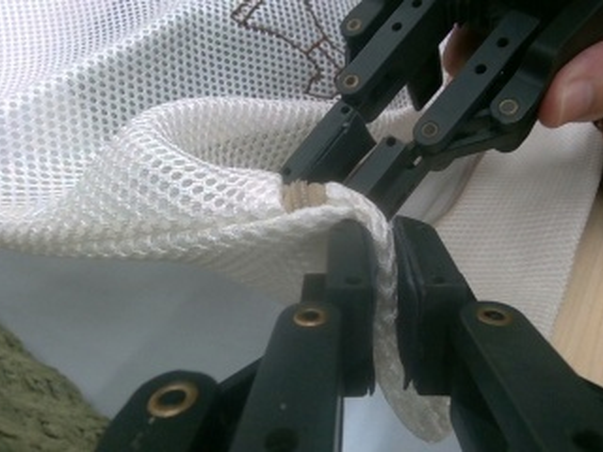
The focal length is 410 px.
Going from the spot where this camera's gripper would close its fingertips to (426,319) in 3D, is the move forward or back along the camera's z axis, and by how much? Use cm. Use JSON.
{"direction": "back", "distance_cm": 4.0}

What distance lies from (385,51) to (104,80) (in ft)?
0.42

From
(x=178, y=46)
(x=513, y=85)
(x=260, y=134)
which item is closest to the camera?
(x=513, y=85)

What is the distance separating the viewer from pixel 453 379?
0.07 m

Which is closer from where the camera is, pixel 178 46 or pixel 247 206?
pixel 247 206

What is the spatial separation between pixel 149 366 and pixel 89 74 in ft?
0.42

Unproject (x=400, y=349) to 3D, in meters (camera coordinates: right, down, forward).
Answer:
(0.021, 0.027, 0.086)

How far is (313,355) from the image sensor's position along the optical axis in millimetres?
60

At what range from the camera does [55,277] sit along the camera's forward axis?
197 millimetres

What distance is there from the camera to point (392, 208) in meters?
0.14

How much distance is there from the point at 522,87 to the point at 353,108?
0.05 meters

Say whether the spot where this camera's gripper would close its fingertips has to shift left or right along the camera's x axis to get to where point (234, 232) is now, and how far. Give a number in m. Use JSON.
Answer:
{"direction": "left", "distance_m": 0.036}

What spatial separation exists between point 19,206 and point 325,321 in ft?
0.47

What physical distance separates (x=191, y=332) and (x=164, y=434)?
13.7 cm

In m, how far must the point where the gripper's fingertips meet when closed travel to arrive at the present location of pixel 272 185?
0.03

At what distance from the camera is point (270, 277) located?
119mm

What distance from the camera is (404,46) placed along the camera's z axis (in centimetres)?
13.7

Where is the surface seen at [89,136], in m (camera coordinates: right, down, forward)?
(-0.091, -0.039, 0.186)

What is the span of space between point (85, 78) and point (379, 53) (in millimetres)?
128

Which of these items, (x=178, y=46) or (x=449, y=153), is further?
(x=178, y=46)

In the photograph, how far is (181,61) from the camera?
21.1 centimetres

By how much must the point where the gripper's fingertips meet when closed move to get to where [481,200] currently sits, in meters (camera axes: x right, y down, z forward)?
(0.087, -0.023, 0.123)

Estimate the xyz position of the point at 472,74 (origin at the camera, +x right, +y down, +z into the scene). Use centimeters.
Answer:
(5.3, -4.7, 12.3)

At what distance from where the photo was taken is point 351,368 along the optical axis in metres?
0.07

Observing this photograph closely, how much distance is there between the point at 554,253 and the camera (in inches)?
8.42

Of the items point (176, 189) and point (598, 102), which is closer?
point (176, 189)

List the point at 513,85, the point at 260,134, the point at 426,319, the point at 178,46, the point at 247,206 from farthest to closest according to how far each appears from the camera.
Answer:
the point at 178,46, the point at 260,134, the point at 513,85, the point at 247,206, the point at 426,319
